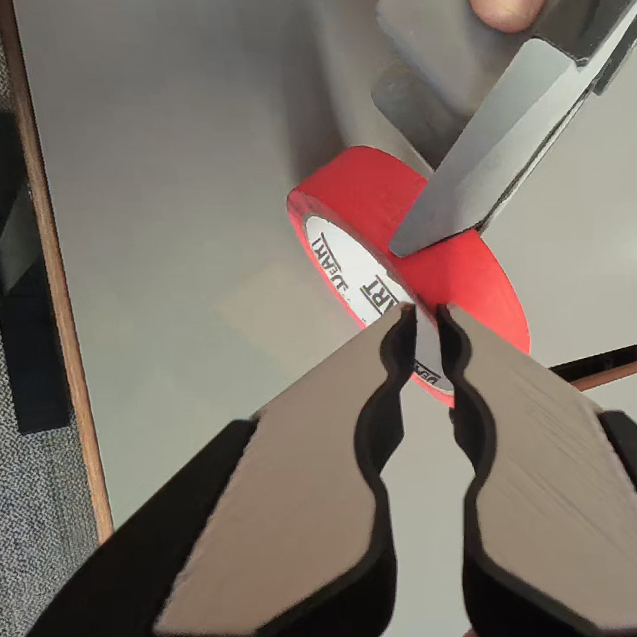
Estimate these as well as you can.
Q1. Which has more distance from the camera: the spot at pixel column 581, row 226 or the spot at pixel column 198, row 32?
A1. spot at pixel column 581, row 226

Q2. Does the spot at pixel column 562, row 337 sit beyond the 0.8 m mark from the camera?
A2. no

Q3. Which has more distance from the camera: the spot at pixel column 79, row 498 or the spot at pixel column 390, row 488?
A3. spot at pixel column 79, row 498

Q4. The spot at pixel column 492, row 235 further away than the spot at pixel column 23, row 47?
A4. yes

